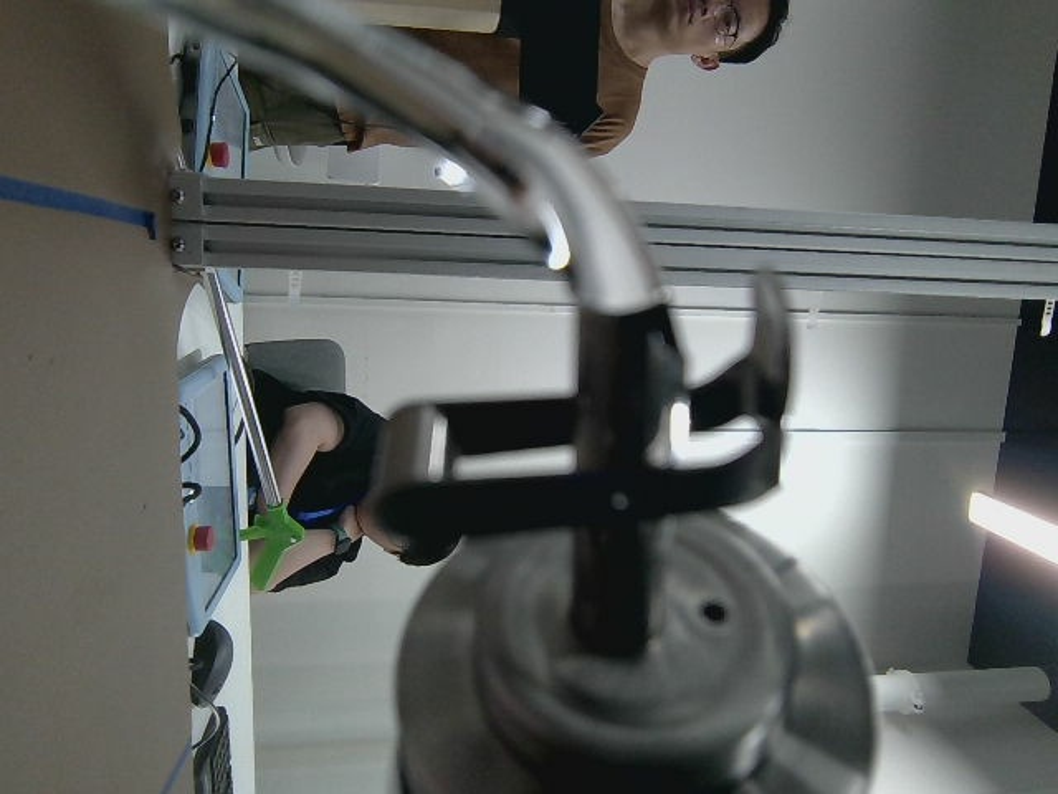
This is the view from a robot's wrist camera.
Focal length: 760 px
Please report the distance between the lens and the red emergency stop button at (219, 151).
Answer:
88 centimeters.
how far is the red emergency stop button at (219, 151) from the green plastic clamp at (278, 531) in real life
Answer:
50 centimeters.
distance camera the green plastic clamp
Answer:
106 centimeters.
